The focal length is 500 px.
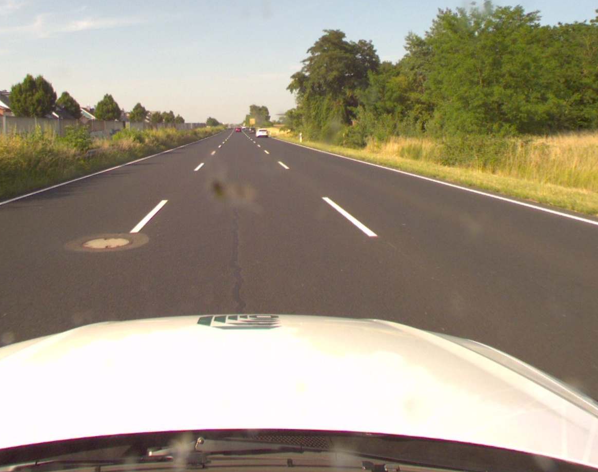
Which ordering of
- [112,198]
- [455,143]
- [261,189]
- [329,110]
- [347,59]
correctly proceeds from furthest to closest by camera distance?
1. [329,110]
2. [347,59]
3. [455,143]
4. [261,189]
5. [112,198]

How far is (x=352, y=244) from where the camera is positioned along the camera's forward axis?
6.82m

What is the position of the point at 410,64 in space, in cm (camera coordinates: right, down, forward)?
(1122, -1725, 5030)

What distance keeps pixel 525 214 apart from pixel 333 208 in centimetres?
325

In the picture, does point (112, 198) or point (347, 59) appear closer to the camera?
point (112, 198)

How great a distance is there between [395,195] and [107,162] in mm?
14222

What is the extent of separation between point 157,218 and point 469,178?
980cm

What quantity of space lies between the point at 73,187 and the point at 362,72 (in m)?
44.1

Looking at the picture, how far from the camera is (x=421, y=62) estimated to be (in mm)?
47849

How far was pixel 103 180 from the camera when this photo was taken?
14602 mm

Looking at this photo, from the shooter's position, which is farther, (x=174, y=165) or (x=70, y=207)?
(x=174, y=165)

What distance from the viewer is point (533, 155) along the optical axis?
21.8 meters

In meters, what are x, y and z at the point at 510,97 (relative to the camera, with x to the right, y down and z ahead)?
(12.48, -8.26, 30.73)

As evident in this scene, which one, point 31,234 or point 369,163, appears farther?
point 369,163

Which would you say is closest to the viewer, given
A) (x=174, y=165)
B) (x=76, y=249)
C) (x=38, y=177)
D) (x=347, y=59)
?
(x=76, y=249)

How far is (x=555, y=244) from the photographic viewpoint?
23.1 feet

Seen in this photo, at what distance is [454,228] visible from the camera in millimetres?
8062

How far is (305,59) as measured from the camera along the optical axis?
4973 cm

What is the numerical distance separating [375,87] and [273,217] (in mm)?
40660

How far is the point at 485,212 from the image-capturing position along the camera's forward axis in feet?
31.0

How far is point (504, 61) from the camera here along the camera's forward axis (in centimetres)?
3065

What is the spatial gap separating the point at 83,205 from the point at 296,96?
46558 mm

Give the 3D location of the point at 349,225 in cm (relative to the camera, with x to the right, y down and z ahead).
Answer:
(74, -20, 814)
